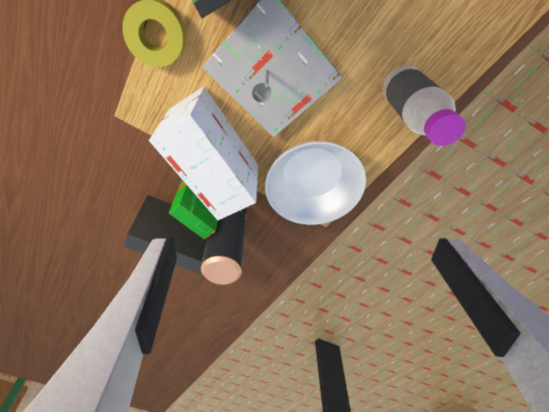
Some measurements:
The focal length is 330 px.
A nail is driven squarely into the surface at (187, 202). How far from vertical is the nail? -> about 90°
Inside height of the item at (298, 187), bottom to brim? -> about 3.3 cm
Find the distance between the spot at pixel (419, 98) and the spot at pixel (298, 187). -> about 20.9 cm
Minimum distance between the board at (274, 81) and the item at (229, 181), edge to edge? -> about 1.9 cm
